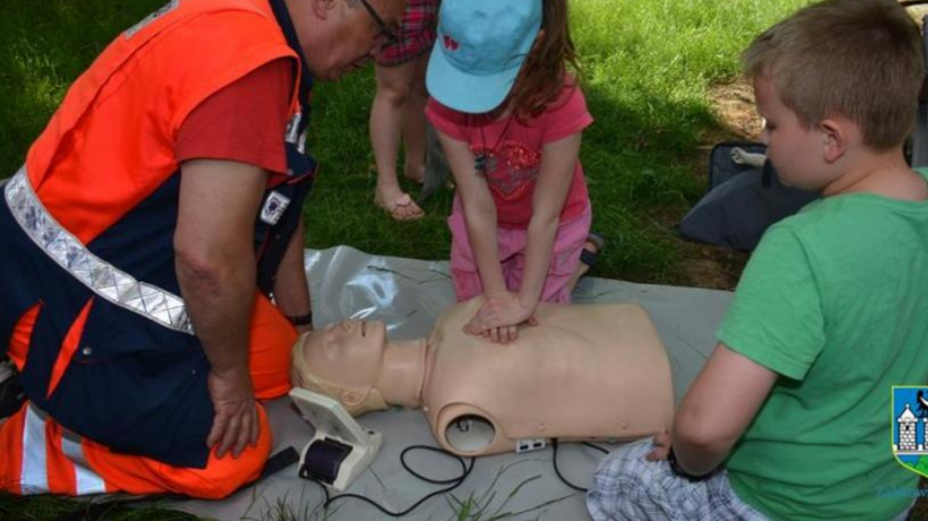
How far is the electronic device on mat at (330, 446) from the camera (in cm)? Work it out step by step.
Edges: (335, 399), (335, 491)
Physical size ≈ 21.6 cm
Apparent size = 491 − 399 = 92 px
Focal length ≈ 850 px
Distance = focal length × physical size / apparent size = 850 × 21.6 / 92 = 199.6 cm
